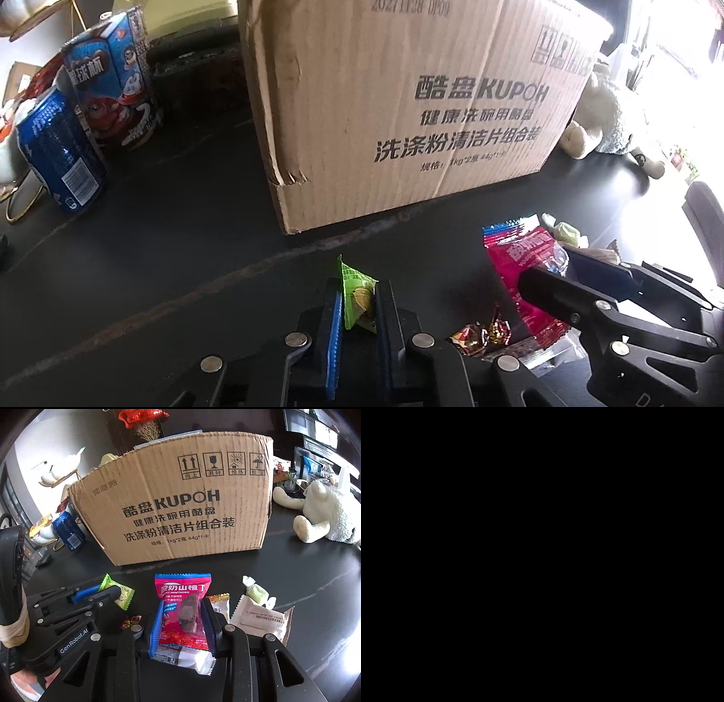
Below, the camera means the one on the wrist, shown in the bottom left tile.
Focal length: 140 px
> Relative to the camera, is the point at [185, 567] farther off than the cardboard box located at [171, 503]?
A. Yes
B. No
A.
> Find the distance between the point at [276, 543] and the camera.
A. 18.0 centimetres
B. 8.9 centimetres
A.
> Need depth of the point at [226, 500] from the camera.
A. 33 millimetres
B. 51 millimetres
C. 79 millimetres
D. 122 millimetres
D.
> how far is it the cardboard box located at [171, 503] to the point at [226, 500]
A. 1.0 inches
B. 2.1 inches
B.
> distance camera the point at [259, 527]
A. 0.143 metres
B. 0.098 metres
A.
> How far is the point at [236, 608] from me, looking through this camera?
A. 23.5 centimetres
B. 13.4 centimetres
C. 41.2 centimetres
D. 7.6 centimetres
B.
